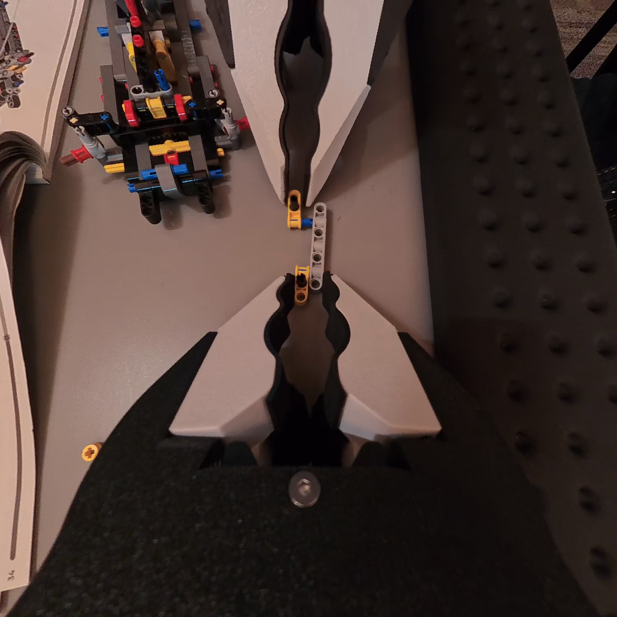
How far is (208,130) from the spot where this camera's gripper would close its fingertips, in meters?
0.12

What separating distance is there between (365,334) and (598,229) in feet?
0.50

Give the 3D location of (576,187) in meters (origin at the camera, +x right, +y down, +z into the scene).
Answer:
(0.151, -0.068, 0.146)

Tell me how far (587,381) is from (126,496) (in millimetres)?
180

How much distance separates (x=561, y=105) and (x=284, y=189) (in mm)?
179

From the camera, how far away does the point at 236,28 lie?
0.355ft

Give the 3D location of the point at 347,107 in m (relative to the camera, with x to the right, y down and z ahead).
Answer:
(0.019, -0.098, 0.126)

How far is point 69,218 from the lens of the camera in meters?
0.16

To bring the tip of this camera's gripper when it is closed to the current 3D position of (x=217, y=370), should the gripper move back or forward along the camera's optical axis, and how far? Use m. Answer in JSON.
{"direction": "back", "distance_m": 0.073}

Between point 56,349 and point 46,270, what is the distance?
0.05 meters

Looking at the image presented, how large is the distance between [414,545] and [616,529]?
0.14m

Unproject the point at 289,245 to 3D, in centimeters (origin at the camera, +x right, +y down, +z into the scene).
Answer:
(-1.2, -3.9, 15.9)

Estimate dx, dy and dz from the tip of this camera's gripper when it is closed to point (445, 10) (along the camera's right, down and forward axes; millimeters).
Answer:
(94, -191, 25)

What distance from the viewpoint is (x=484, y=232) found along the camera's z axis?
0.14 meters

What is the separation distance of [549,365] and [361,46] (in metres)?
0.17

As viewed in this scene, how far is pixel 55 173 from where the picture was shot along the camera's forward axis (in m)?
0.17

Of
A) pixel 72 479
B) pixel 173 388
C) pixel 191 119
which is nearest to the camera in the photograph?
pixel 173 388

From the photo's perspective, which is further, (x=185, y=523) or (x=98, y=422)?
(x=98, y=422)

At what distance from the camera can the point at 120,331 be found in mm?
145

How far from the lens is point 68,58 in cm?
18.6

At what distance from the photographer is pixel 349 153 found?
0.17 m

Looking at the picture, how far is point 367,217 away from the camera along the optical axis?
16.3 centimetres

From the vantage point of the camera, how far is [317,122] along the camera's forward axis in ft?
0.44

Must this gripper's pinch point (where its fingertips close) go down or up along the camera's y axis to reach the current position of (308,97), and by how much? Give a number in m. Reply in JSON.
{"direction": "up", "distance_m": 0.136}

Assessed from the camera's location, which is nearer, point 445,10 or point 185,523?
point 185,523

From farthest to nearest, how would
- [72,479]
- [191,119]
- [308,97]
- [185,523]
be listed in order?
[308,97]
[191,119]
[72,479]
[185,523]

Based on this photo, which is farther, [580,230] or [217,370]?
[580,230]
